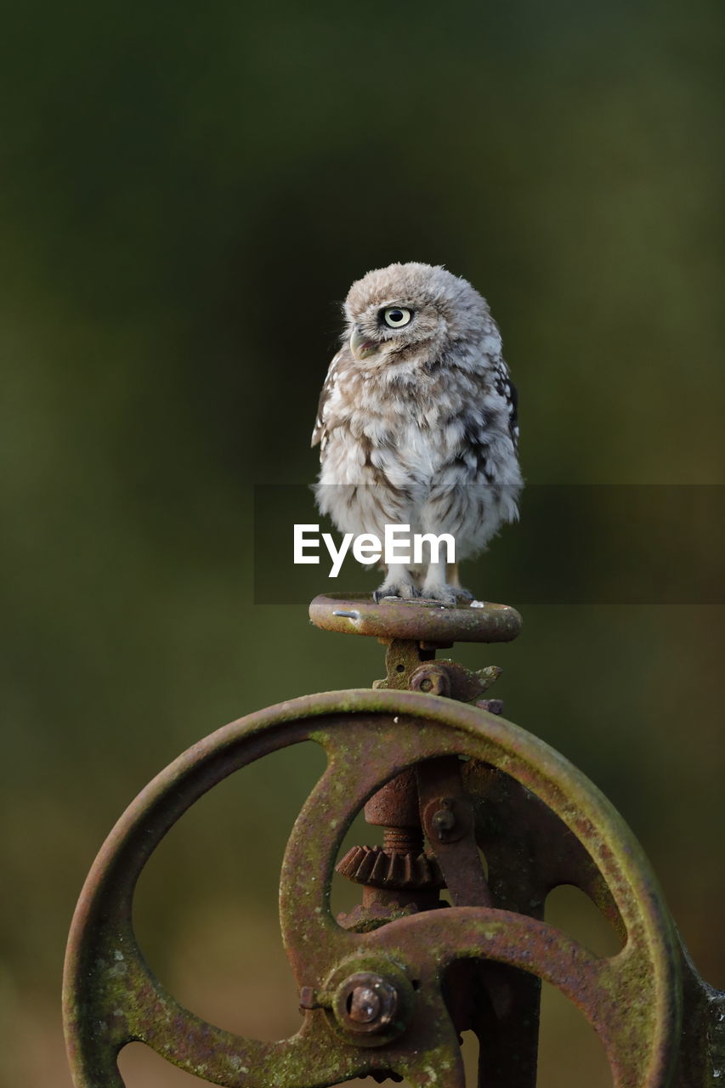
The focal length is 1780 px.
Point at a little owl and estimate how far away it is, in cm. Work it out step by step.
Pixel: (421, 423)
Opposite edges: (410, 263), (427, 597)
Apparent size = sqrt((427 - 410)**2 + (597 - 263)**2) = 334 px
True size ~ 20.5 cm
Distance from the camera = focal length * true size / apparent size = 1780 * 20.5 / 334 = 109.3 cm
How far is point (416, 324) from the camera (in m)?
1.082
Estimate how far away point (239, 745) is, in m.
0.832
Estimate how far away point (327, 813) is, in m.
0.830
